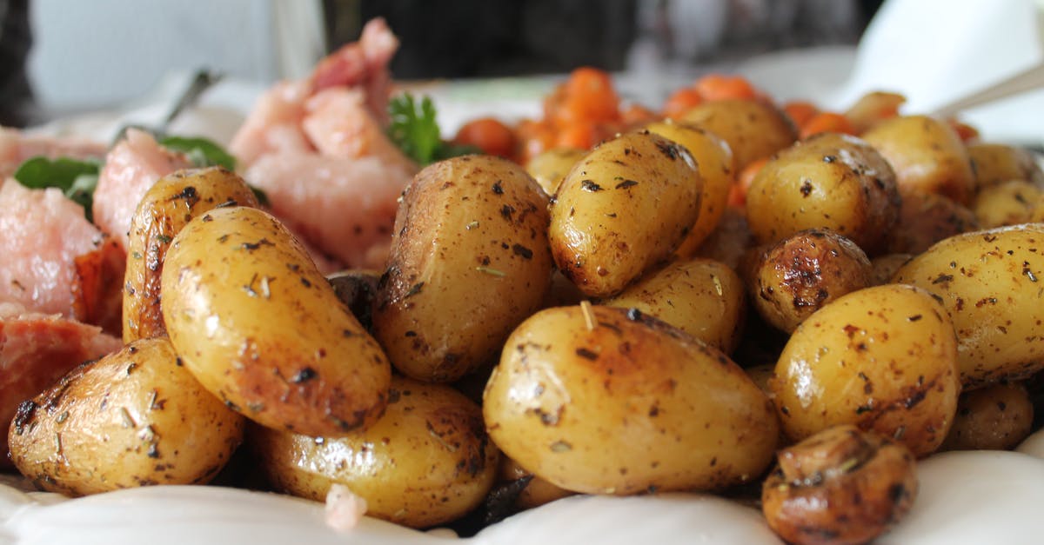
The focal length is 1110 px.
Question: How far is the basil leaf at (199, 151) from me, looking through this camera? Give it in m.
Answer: 0.301 meters

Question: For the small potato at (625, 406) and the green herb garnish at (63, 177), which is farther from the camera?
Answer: the green herb garnish

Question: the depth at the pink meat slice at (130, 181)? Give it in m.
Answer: 0.253 meters

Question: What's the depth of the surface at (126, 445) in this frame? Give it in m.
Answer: 0.187 meters

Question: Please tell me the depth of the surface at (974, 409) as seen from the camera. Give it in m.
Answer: 0.203 meters

